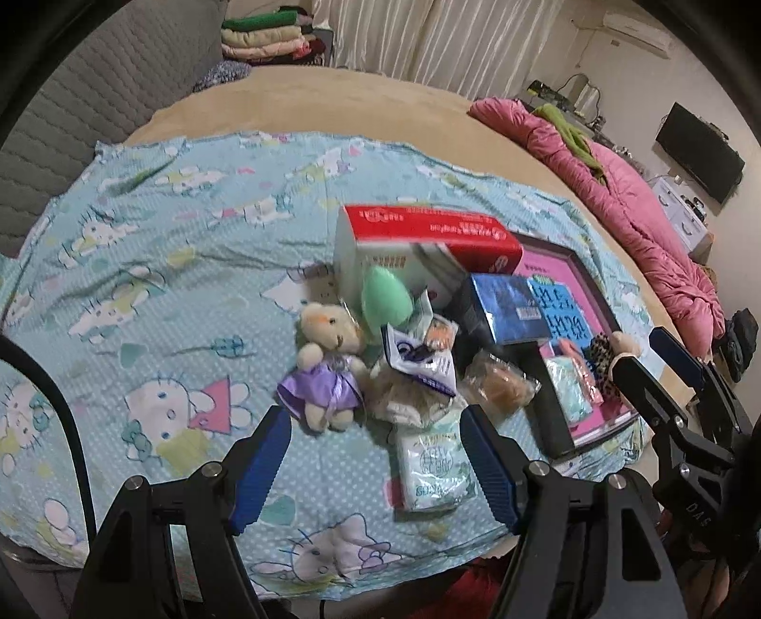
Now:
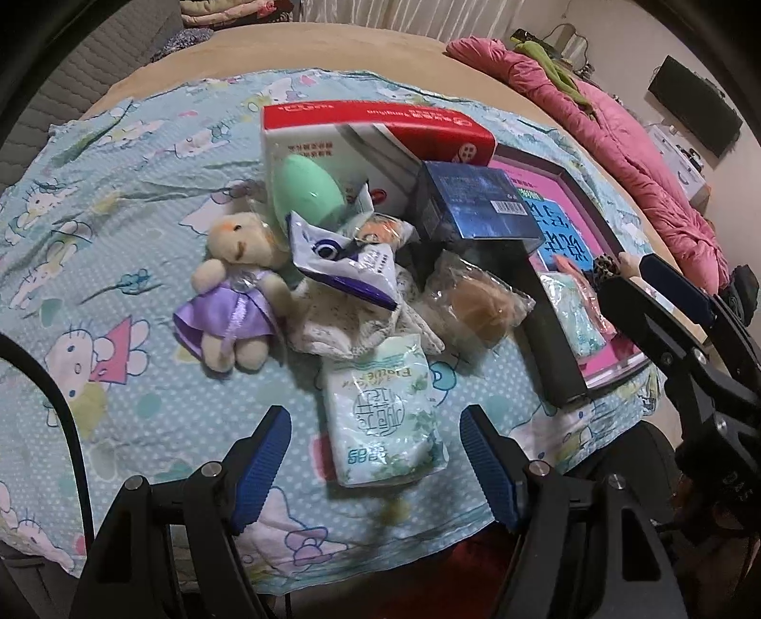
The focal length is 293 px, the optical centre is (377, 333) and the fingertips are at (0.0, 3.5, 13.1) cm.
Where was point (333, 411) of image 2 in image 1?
[406, 461]
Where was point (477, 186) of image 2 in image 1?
[506, 296]
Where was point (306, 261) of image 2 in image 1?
[398, 363]
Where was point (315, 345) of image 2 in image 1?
[397, 417]
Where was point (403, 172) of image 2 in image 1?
[452, 278]
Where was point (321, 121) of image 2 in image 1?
[396, 235]
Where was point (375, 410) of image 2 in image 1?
[434, 461]
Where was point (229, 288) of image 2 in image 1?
[327, 369]
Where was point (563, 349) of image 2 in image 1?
[559, 418]
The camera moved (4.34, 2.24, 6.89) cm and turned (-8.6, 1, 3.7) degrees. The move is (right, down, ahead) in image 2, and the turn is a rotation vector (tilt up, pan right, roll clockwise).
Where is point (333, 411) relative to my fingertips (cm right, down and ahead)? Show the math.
Match in image 1: (406, 461)
Lens distortion: too large to triangulate
Estimated depth ≈ 13.6 cm
Right of the camera = (x − centre x) × depth / focal length = (333 − 377) × 13.6 / 293 = -2.0 cm
Down from the camera = (y − centre y) × depth / focal length = (411 − 333) × 13.6 / 293 = 3.6 cm
From the fingertips = (right, down, depth) − fingertips = (-2.0, 3.6, 13.6) − (0.0, 3.5, 13.1) = (-2.0, 0.1, 0.5) cm
Between the fingers? maybe
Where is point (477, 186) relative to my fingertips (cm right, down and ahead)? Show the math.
Match in image 1: (506, 296)
Lens distortion: too large to triangulate
Estimated depth ≈ 17.6 cm
Right of the camera ≈ 6.9 cm
Down from the camera ≈ -10.1 cm
From the fingertips = (right, down, depth) − fingertips = (6.9, -10.1, 17.6) − (0.0, 3.5, 13.1) = (6.9, -13.6, 4.5) cm
Between the fingers? no
